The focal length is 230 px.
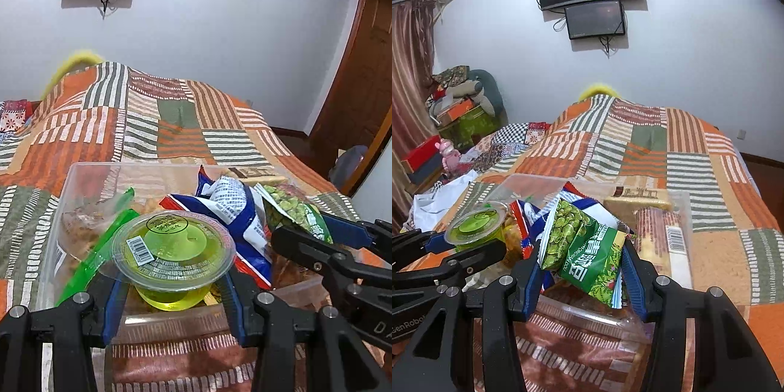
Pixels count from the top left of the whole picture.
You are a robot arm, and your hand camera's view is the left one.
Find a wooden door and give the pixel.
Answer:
[376, 71]

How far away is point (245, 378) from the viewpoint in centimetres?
14.3

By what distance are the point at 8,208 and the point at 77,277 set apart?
0.17 meters

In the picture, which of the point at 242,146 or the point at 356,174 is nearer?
the point at 242,146

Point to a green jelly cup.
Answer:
(172, 250)

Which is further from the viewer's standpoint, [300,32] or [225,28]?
[300,32]

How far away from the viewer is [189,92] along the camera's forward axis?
62.9 centimetres

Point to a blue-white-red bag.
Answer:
[233,203]

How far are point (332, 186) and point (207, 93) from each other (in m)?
0.45

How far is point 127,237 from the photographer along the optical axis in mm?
105

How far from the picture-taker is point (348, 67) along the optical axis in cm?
148.9

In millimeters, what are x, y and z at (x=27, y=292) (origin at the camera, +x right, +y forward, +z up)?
(-152, 149, -89)

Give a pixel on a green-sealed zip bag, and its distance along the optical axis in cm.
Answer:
[97,247], 12.2 cm

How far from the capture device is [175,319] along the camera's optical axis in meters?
0.11

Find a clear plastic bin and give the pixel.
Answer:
(86, 181)

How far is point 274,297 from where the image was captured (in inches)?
3.07

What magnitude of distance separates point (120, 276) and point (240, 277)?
5.1cm

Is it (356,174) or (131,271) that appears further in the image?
(356,174)

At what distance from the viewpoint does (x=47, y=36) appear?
33.46 inches

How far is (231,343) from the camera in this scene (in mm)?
166

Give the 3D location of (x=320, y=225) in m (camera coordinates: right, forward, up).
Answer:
(0.088, 0.139, -0.020)

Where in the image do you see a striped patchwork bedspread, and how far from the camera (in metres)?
[2, 225], 0.180 metres

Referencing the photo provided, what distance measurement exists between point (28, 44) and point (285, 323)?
1565 millimetres
